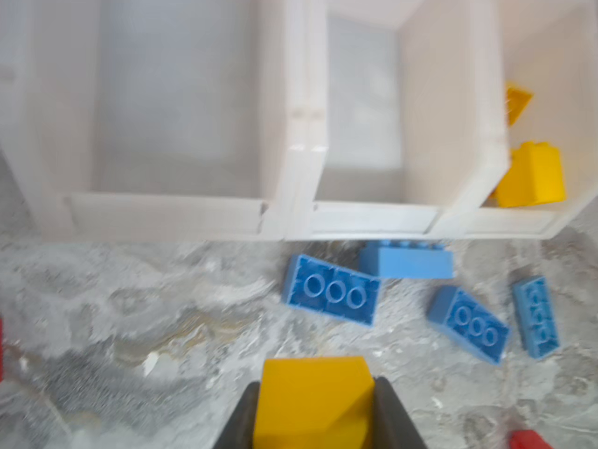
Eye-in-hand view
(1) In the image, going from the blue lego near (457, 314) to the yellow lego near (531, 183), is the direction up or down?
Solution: Up
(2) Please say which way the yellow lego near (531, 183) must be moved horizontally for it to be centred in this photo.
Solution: Left
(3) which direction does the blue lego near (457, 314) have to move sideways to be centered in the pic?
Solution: Left
